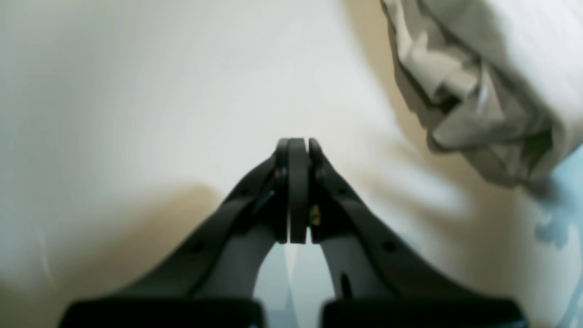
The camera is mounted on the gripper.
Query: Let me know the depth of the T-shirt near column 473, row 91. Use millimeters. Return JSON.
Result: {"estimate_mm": 164}
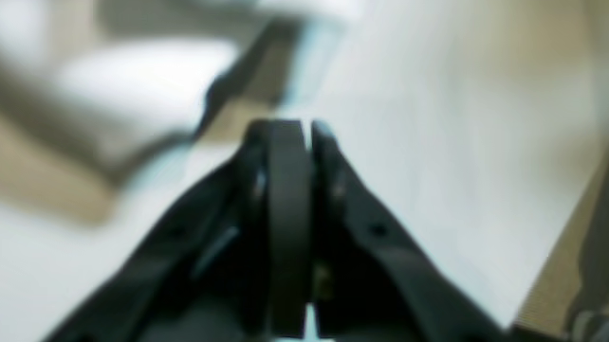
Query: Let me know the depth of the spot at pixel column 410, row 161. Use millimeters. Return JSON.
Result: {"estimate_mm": 134}
